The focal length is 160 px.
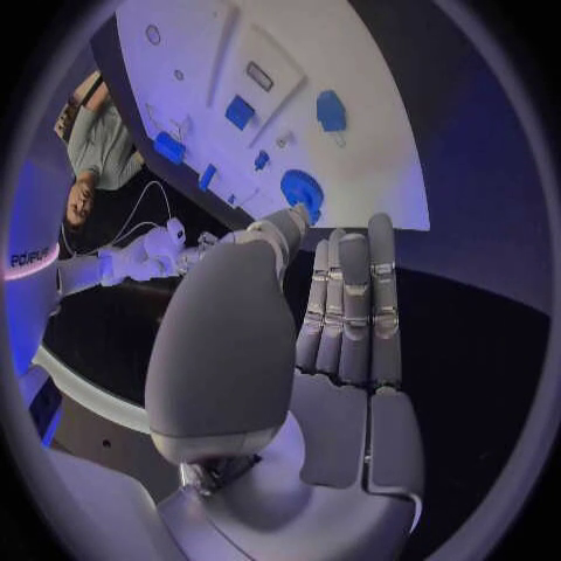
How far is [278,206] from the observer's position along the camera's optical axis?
0.941 ft

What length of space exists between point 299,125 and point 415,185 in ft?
0.387

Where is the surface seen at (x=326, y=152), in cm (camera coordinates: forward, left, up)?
(13.5, -4.5, 10.4)

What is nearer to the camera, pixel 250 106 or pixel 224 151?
pixel 250 106

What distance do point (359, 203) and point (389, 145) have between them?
3.14 inches

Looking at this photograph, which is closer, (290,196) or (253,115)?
(253,115)

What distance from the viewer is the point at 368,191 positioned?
0.146 meters

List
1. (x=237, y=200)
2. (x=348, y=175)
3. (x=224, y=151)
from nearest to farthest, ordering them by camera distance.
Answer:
(x=348, y=175), (x=224, y=151), (x=237, y=200)

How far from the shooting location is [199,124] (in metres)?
0.164

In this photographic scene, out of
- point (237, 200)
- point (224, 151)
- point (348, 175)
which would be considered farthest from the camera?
point (237, 200)

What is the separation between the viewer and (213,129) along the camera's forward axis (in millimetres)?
165

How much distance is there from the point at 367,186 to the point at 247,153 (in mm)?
160

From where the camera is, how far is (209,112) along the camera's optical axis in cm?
14.1

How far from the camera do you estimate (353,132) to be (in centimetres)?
10.2

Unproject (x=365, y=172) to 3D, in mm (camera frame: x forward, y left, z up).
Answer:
(130, -83, 87)

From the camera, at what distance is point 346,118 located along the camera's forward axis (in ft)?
0.311

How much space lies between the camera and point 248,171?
22.5 centimetres

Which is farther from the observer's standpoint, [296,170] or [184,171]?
[184,171]

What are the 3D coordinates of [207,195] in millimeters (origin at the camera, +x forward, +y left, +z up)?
(455, 243, 224)

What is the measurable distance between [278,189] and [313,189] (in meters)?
0.079

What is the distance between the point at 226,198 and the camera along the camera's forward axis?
13.64 inches

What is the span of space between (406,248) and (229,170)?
299 mm

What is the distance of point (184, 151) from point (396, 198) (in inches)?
13.81
